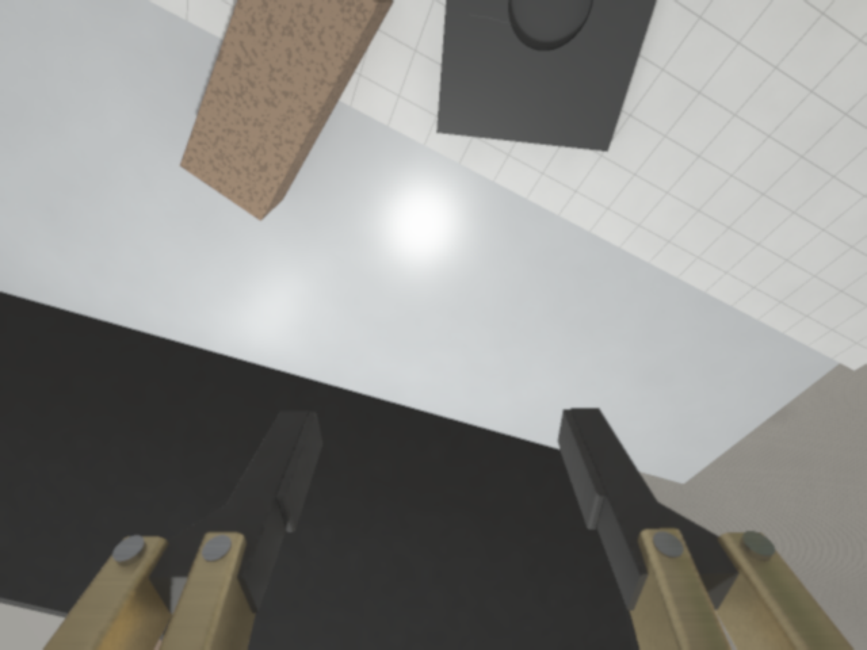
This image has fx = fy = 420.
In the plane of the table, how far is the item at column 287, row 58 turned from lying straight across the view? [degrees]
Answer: 52
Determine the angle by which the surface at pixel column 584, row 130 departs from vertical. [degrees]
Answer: 90
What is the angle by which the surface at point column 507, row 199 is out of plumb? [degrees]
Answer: 90
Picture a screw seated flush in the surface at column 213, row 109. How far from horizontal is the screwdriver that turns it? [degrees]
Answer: 90
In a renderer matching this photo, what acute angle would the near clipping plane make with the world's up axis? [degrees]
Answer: 51
